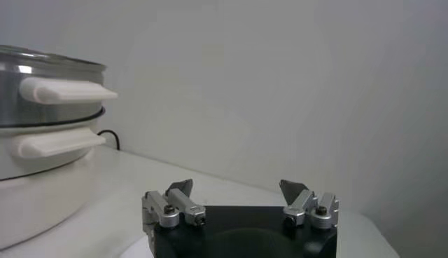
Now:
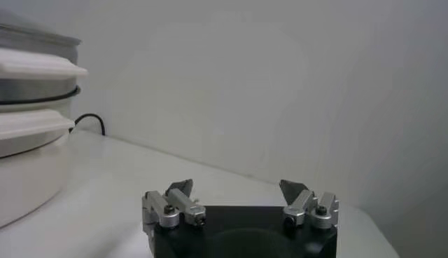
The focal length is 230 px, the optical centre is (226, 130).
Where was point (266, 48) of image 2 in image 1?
[269, 66]
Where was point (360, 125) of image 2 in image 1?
[360, 135]
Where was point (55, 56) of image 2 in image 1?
[89, 82]
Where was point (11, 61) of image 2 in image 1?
[62, 90]
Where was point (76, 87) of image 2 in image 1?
[102, 108]
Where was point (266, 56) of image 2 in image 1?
[269, 73]
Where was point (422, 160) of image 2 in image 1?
[419, 167]
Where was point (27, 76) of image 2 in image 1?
[72, 101]
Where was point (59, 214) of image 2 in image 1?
[88, 223]
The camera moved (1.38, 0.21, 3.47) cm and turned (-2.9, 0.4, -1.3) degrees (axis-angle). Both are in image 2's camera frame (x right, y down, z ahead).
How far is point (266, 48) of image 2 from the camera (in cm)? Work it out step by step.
In image 1: (269, 66)
Lens distortion: small
Corrected for the turn = (269, 66) rotated by (2.9, -0.4, 1.3) degrees = (270, 54)
Parallax in y = 54 - 48 = 6 px, too small to triangulate
Depth ~ 46.2 cm
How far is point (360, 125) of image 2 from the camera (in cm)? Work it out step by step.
In image 1: (360, 135)
Lens distortion: small
Corrected for the turn = (360, 135) rotated by (2.9, -0.4, 1.3) degrees = (358, 126)
Parallax in x = 358 - 360 = -2 px, too small to triangulate
Depth ~ 45.5 cm
